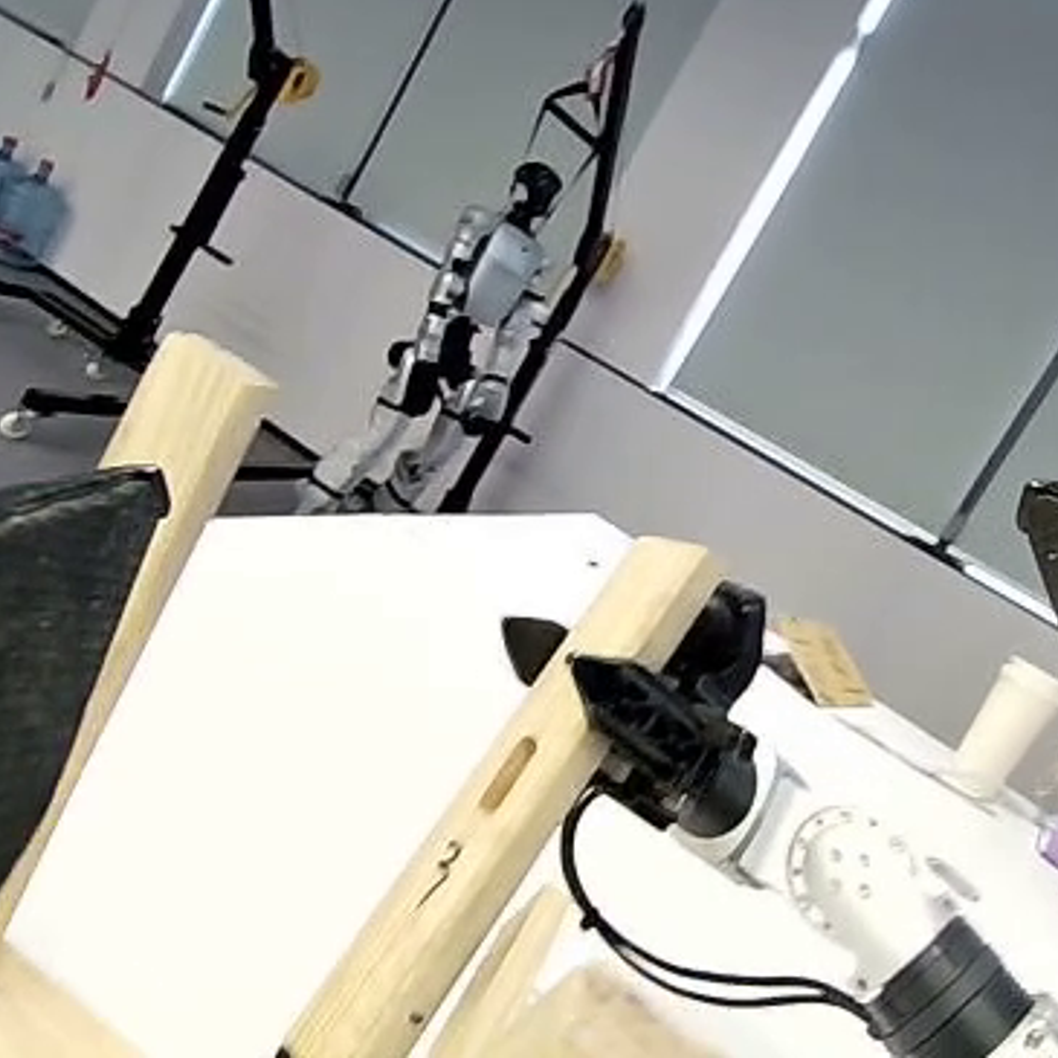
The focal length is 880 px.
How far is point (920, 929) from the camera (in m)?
0.35
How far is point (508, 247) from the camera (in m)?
2.13
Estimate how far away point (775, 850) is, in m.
0.38
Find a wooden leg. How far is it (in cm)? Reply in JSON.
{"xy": [378, 1001], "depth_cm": 28.6}
